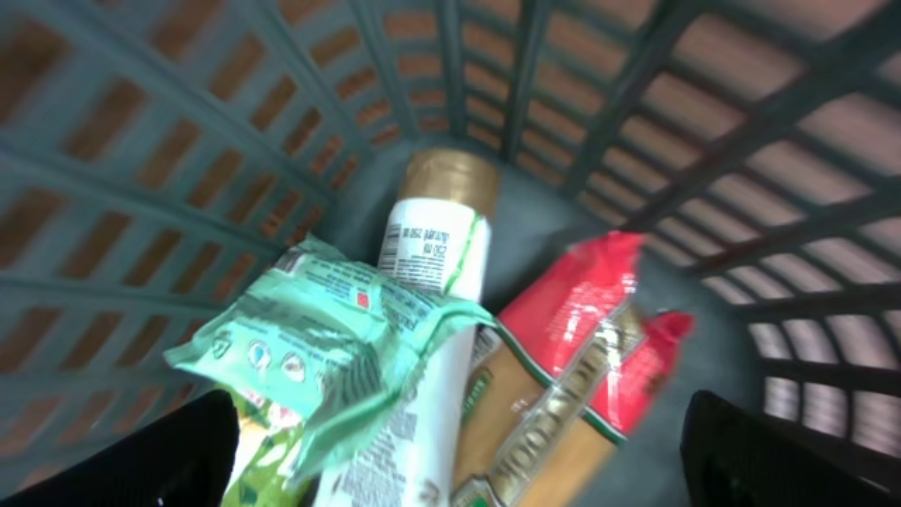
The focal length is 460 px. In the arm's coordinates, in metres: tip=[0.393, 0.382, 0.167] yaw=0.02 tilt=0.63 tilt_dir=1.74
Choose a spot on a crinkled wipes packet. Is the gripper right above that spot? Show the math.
Crinkled wipes packet: at (324, 340)
Where the gripper would land: (474, 371)
Error right in the image ≈ -0.051 m
Error up in the image ≈ 0.014 m
Image right, in the arm's axes = (cos(yaw), sin(yaw)) = (cos(0.02), sin(0.02)) = (1.000, 0.020)
Image up, in the arm's axes = (-sin(yaw), cos(yaw)) = (-0.020, 1.000)
Move = error right × image right + error up × image up = -0.051 × (1.000, 0.020) + 0.014 × (-0.020, 1.000) = (-0.051, 0.013) m
New position = tip + move = (0.393, 0.382) + (-0.051, 0.013) = (0.342, 0.395) m
Distance to move = √((-0.051)² + 0.013²) = 0.053 m
Lined up (within 0.02 m)? 0.053 ≥ 0.02, so no
